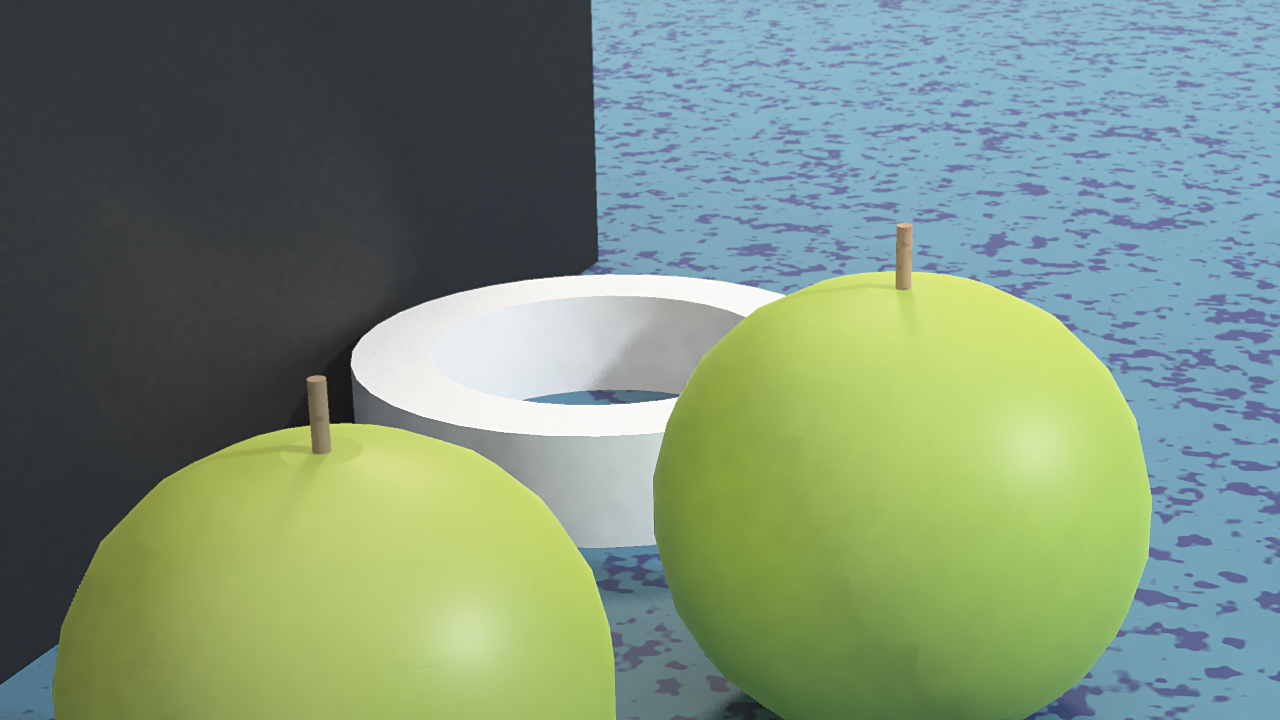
What's the depth to the point at x=181, y=455?
[a] 23.3 centimeters
[b] 13.3 centimeters
[c] 7.6 centimeters
[d] 40.6 centimeters
d

From where this photo was taken, how far away is the point at x=965, y=591?
[a] 4.0 centimeters
[b] 7.8 centimeters
[c] 15.2 centimeters
[d] 29.5 centimeters
d

Could you tell me how far apart the point at x=445, y=618 and the point at x=956, y=404 really are?
[a] 8.8 centimeters
[b] 17.5 centimeters
[c] 34.5 centimeters
[d] 4.5 centimeters
a

